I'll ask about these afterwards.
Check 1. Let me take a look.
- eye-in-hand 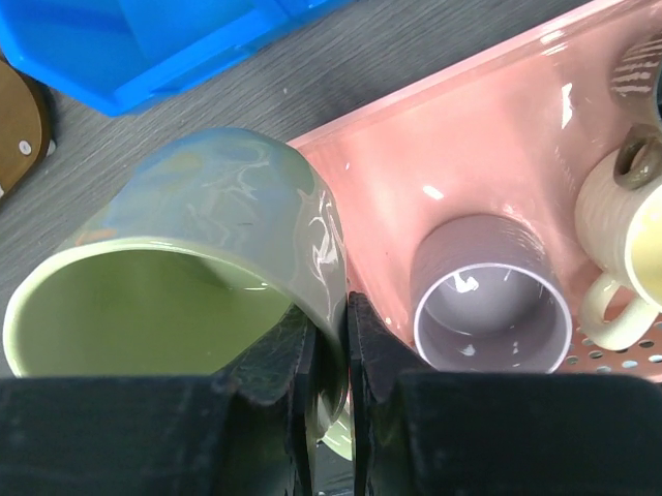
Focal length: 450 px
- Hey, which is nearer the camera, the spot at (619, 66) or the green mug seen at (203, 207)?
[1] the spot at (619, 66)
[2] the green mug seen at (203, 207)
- [2]
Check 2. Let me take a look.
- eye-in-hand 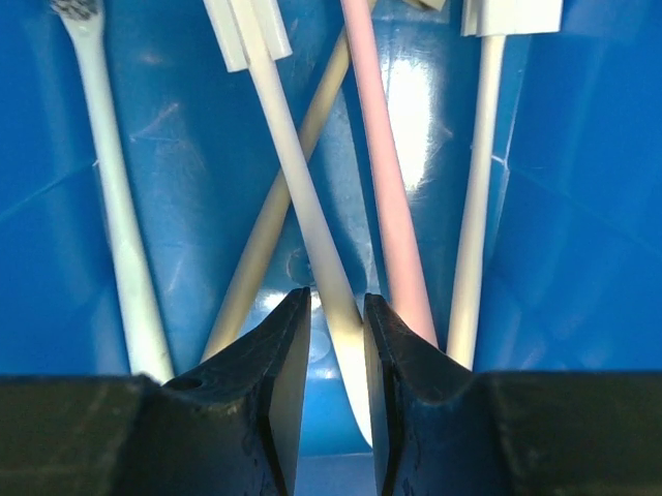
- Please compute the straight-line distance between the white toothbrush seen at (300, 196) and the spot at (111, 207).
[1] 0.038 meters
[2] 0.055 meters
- [2]
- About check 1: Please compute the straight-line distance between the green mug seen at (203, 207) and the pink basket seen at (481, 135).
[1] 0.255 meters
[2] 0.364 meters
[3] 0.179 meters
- [1]
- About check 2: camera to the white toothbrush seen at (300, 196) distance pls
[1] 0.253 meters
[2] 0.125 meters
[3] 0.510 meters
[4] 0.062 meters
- [2]
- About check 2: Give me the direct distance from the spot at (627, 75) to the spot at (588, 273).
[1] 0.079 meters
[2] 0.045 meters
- [2]
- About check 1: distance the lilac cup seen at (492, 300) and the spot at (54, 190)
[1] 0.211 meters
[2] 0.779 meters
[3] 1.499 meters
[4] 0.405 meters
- [4]
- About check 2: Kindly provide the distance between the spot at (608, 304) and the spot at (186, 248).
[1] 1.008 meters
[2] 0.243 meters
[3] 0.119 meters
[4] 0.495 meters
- [3]
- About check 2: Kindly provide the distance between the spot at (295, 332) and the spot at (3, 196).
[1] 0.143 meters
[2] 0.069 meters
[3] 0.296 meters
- [2]
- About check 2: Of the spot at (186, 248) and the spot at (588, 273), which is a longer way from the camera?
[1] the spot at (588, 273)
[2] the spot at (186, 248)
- [2]
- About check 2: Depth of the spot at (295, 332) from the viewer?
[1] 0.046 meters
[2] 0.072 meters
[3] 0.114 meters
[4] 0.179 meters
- [3]
